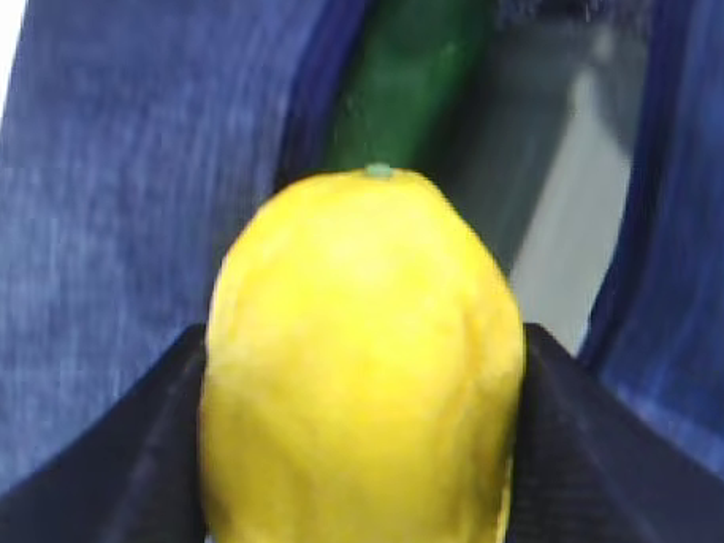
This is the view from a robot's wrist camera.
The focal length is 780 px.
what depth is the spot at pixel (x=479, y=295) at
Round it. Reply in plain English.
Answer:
Measured from the camera, the spot at pixel (x=479, y=295) is 0.10 m away.
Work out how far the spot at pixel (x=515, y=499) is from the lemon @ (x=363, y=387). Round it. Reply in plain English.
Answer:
As the crow flies, the spot at pixel (x=515, y=499) to the lemon @ (x=363, y=387) is 0.03 m.
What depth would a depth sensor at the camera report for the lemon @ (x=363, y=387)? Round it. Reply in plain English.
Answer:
Measured from the camera, the lemon @ (x=363, y=387) is 0.09 m away.
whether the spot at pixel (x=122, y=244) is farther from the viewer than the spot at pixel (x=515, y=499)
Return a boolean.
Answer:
true
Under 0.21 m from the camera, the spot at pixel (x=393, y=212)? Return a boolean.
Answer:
true
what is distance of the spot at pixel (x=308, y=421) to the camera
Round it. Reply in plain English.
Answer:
Measured from the camera, the spot at pixel (x=308, y=421) is 0.09 m away.
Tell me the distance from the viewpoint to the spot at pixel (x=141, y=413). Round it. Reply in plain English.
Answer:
The picture puts the spot at pixel (x=141, y=413) at a depth of 0.09 m.
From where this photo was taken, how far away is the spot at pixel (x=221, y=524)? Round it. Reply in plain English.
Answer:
The camera is separated from the spot at pixel (x=221, y=524) by 0.10 m.
